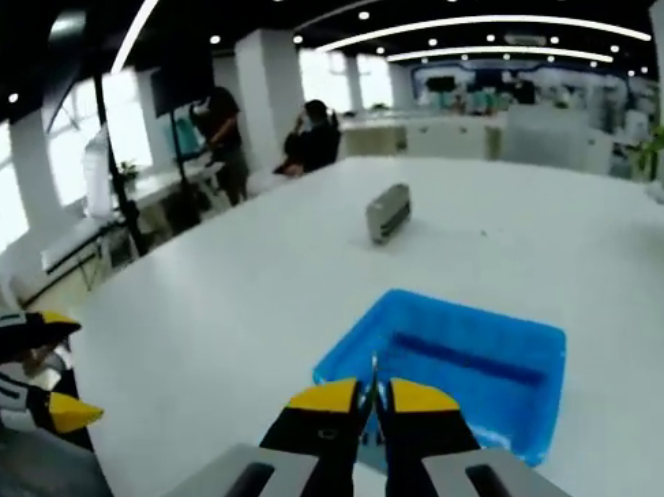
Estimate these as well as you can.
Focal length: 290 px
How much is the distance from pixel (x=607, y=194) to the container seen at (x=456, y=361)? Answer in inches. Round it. 27
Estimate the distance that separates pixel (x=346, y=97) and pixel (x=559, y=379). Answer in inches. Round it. 226
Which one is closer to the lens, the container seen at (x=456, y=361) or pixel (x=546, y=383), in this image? pixel (x=546, y=383)
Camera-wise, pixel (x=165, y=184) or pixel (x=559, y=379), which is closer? pixel (x=559, y=379)
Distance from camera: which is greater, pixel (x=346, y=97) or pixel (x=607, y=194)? pixel (x=346, y=97)
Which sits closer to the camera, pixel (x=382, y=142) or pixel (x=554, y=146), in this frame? pixel (x=554, y=146)
